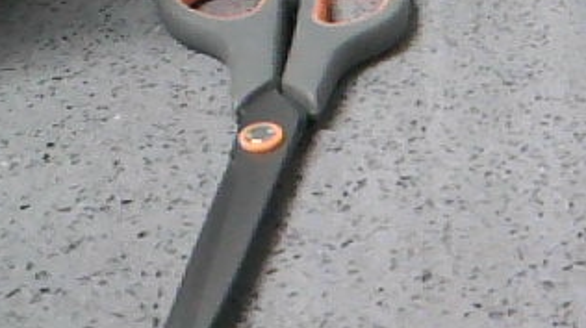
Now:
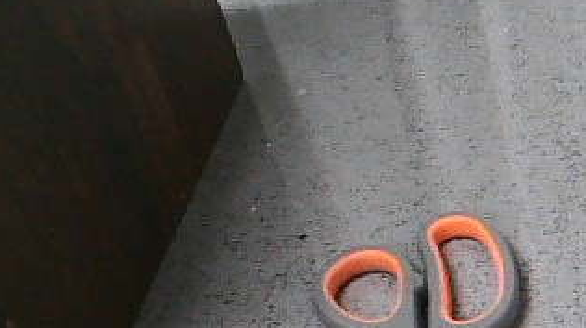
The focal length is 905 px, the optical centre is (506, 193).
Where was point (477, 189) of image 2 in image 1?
out of view
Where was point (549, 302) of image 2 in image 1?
[443, 29]
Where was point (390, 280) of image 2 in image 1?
[257, 1]
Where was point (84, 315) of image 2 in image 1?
out of view
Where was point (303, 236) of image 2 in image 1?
out of view
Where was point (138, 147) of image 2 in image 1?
out of view
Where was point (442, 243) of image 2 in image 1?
out of view
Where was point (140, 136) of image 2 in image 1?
out of view
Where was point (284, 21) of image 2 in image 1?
out of view
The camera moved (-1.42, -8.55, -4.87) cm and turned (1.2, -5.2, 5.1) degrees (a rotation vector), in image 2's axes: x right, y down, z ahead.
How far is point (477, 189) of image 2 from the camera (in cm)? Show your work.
Match in image 1: out of view, so can't triangulate
Depth ~ 40.0 cm
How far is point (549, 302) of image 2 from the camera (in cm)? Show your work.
Match in image 1: (443, 29)
Lens distortion: small
Without the rotation = (443, 29) rotated by (-1.2, 5.2, -5.1) degrees = (512, 51)
Parallax in y = 51 - 302 = -251 px
Pixels from centre = 51 - 193 = -142 px
Depth = (focal length * move down - pixels from centre * move ahead) / parallax = (905 * (-8.55) - (-142) * (-4.87)) / (-251) = (-7737.75 - 691.54) / (-251) = -8429.29 / (-251) = 33.6 cm
